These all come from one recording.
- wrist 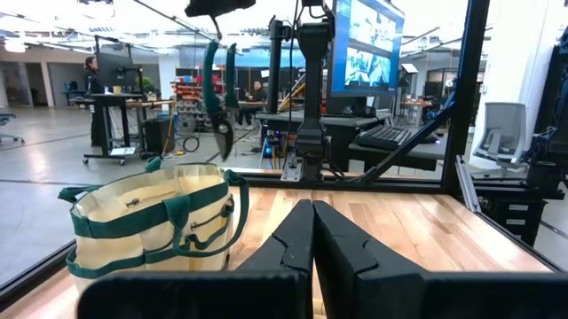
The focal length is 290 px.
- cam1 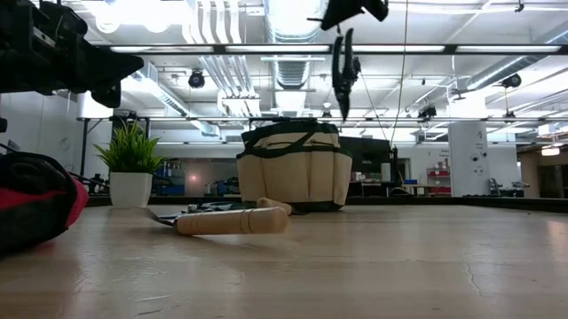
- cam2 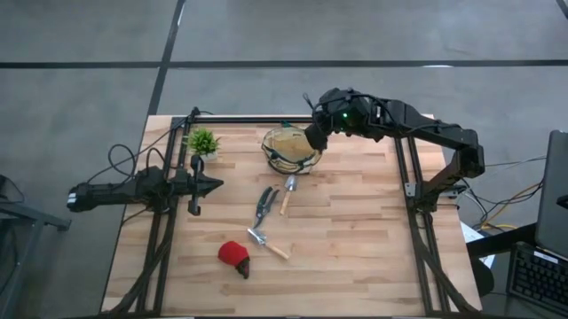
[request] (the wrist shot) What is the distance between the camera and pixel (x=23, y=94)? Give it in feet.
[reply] 14.3 ft
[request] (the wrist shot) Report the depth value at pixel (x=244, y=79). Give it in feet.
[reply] 13.6 ft
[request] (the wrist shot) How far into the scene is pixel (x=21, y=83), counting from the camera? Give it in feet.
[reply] 14.1 ft
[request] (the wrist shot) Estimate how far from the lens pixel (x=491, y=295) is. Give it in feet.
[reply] 0.1 ft
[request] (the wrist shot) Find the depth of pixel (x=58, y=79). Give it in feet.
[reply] 14.6 ft
